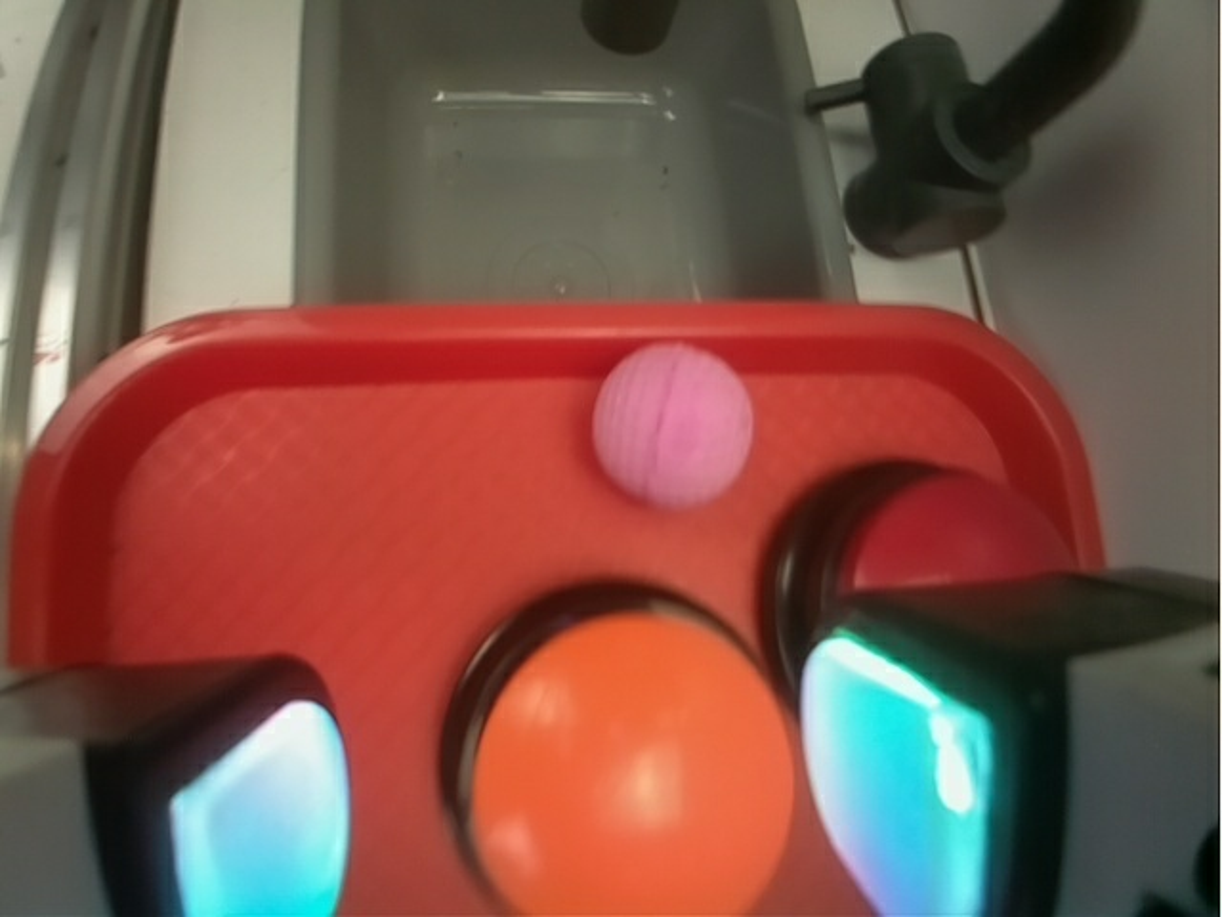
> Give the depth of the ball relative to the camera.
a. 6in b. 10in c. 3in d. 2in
a
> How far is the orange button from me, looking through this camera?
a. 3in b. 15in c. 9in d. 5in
d
